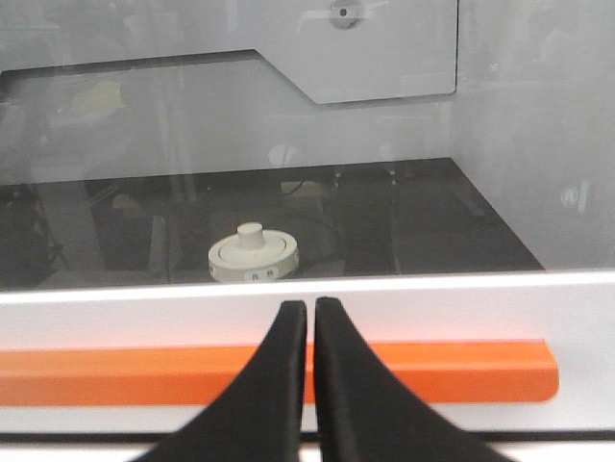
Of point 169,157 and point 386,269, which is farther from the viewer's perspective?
point 169,157

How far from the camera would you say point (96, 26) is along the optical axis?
918 millimetres

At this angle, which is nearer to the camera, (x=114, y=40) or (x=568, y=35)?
(x=568, y=35)

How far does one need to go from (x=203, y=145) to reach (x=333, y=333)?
3.163 feet

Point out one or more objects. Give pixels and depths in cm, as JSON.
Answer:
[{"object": "glassware", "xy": [252, 254], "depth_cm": 42.5}]

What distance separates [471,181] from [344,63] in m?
0.32

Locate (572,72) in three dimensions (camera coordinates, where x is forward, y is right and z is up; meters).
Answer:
(0.454, 0.244, 0.132)

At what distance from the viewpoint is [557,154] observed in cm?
44.0

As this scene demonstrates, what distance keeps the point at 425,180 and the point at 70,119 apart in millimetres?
741

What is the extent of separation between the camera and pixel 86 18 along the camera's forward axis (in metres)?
0.91

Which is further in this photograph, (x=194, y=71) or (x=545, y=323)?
(x=194, y=71)

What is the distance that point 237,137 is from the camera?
1002 mm

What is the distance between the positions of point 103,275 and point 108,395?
0.34 metres

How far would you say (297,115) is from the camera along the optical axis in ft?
3.19

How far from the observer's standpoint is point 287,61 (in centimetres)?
91.7

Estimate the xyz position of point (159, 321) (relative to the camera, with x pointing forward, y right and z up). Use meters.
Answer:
(0.290, -0.092, -0.066)

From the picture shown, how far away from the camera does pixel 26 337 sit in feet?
0.99

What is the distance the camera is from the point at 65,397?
0.936 ft
